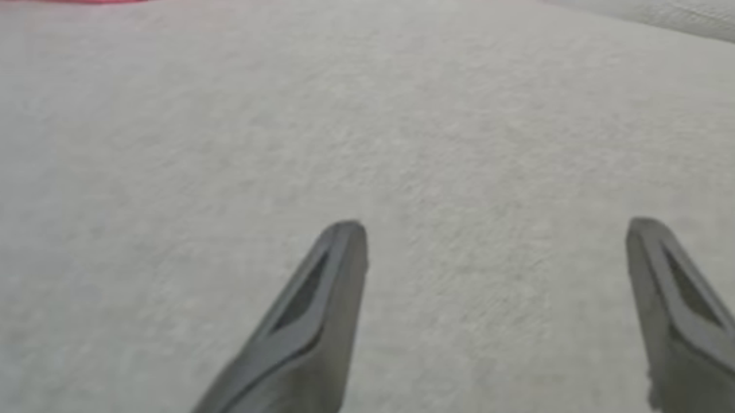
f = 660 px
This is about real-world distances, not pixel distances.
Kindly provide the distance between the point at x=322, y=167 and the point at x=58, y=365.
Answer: 10.3cm
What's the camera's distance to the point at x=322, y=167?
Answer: 24.6cm
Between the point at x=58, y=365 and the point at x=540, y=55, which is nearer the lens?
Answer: the point at x=58, y=365
